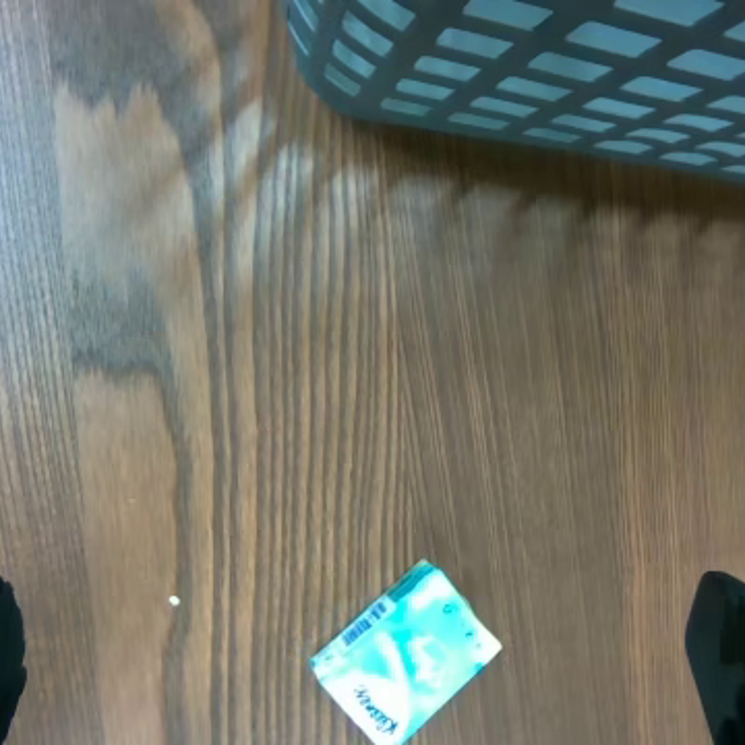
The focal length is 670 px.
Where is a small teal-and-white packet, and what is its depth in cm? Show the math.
Position in the image: (406, 652)
Edge pixels: (364, 609), (448, 701)
Span in pixels = sqrt((448 - 364)^2 + (701 - 609)^2) = 125 px
Actual span ≈ 5.7 cm
Depth = focal length * actual span / span in pixels = 670 * 5.7 / 125 = 30.6 cm
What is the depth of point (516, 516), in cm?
35.0
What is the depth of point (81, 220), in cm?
29.7
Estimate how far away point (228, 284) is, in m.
0.313
